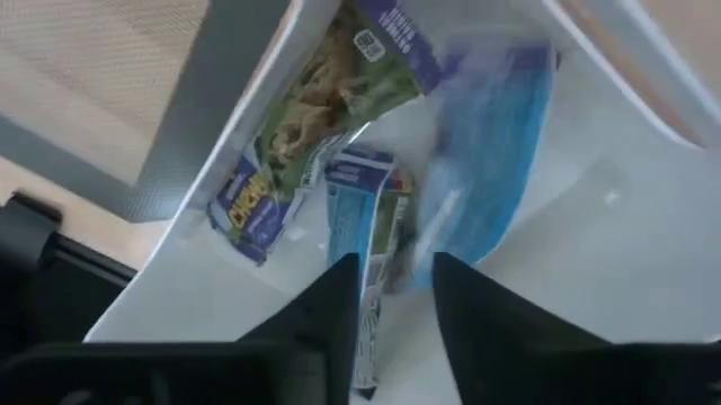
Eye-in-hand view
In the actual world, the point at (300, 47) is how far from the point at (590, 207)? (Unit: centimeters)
15.1 cm or so.
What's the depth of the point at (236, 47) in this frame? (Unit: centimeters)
Roughly 15.1 cm.
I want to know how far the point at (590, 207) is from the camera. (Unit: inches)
It's about 6.8 in away.
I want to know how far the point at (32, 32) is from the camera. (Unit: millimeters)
Estimated at 156 mm.
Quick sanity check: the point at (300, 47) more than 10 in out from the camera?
No
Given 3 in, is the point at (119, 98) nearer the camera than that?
No
